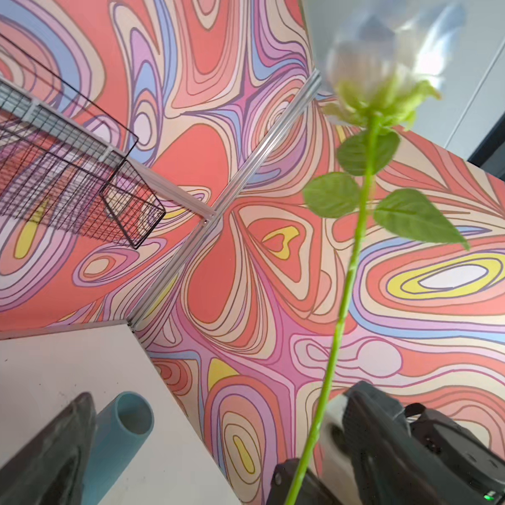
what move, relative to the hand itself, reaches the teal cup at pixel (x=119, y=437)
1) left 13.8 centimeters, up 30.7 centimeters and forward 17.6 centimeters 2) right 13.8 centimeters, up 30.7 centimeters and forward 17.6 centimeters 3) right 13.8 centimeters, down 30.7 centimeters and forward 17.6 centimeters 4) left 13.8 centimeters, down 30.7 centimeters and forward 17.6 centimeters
4

